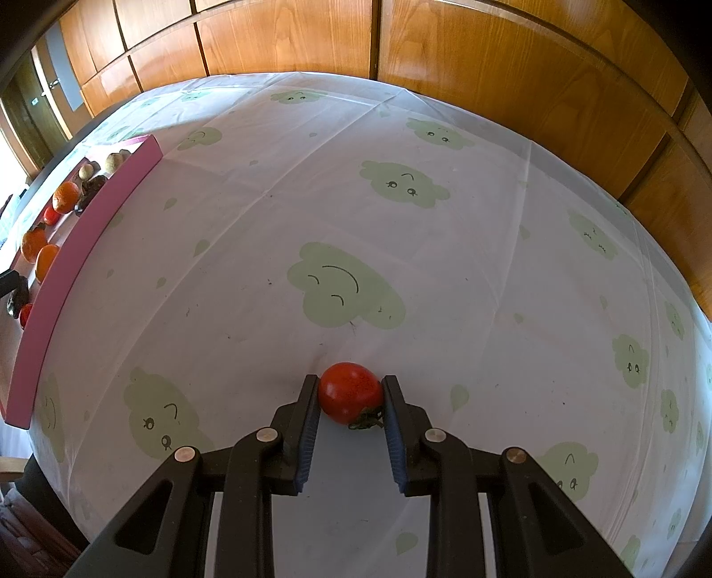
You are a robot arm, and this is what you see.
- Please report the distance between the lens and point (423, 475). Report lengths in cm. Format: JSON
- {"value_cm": 6.5}
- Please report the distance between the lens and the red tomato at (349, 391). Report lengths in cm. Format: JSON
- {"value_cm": 10.3}
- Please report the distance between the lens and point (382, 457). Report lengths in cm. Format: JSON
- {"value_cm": 11.1}
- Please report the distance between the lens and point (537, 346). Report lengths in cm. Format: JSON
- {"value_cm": 13.3}
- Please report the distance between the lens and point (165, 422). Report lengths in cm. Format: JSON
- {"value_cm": 11.0}
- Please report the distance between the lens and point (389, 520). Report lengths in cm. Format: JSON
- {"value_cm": 9.8}
